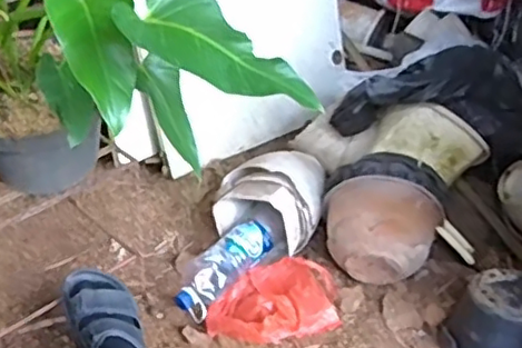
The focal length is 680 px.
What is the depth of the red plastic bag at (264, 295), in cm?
121.1
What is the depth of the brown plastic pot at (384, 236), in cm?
122.7
